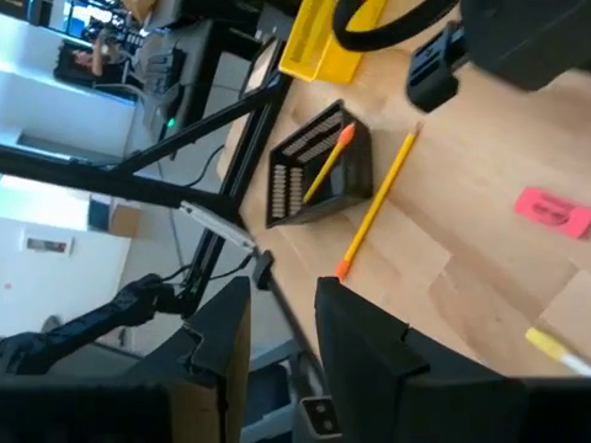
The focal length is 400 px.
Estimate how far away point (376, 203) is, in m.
0.42
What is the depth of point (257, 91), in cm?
64.3
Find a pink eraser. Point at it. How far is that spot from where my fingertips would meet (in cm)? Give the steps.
Where the fingertips would meet: at (288, 293), depth ≈ 10.9 cm
Pink eraser: at (546, 208), depth ≈ 27.1 cm
Ahead = object depth - fingertip depth = 27.1 - 10.9 = 16.2 cm
Right of the fingertips ≈ 19.2 cm
Down from the fingertips ≈ -3.0 cm
Total distance = √(ahead² + right² + down²) = √(16.2² + 19.2² + (-3.0)²) = 25.3 cm
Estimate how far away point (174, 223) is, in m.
4.28
